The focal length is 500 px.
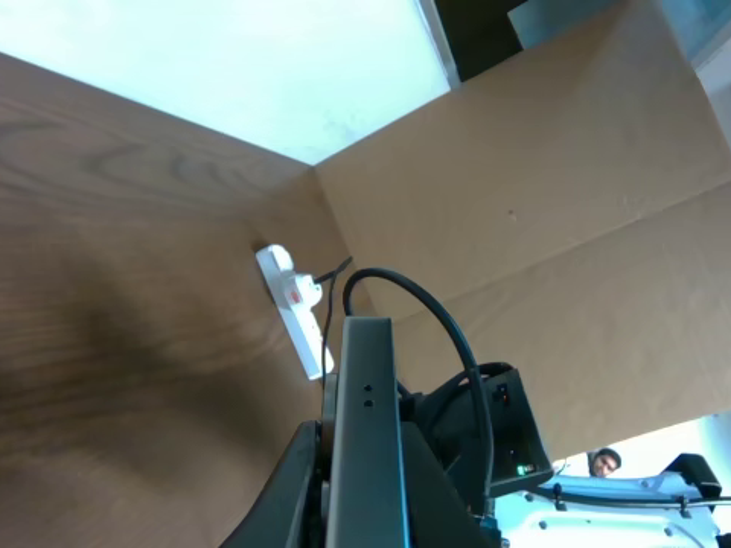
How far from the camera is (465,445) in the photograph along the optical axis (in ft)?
0.839

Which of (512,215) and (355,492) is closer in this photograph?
(355,492)

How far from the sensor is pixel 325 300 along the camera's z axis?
3.004 feet

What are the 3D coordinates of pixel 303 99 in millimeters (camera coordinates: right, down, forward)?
(-103, -291, 826)

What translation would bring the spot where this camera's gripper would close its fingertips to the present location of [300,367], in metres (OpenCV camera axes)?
(-0.095, 0.103, 0.628)

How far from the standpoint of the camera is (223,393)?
54.2cm

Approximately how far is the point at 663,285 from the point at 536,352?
27.1 cm

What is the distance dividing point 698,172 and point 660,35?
269 mm

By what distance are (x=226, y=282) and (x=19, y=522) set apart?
364mm

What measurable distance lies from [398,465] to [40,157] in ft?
1.639

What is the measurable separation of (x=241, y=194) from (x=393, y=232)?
0.421m

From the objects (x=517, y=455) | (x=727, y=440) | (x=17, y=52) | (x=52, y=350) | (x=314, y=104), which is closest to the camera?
(x=517, y=455)

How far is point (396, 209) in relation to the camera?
43.73 inches

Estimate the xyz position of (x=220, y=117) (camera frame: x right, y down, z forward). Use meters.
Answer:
(-0.225, -0.242, 0.768)

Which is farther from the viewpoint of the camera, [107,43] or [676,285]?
[676,285]

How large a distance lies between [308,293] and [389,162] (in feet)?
1.643

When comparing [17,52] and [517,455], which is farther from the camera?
[17,52]

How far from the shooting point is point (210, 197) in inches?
27.41

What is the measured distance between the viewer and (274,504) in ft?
0.210

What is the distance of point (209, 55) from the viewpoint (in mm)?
605

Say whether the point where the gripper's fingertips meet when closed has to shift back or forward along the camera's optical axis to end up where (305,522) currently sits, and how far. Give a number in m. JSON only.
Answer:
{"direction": "back", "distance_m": 0.032}

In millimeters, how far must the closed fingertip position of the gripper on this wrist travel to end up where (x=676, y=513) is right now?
348

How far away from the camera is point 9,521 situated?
307 mm

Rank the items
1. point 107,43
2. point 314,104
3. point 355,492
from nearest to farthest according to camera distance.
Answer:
point 355,492 < point 107,43 < point 314,104

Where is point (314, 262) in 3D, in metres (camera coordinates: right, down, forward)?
(-0.096, -0.022, 0.942)

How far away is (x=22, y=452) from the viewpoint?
33.0 centimetres

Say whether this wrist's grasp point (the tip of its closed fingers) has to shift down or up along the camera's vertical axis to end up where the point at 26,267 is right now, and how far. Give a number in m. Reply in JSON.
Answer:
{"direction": "up", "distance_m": 0.039}
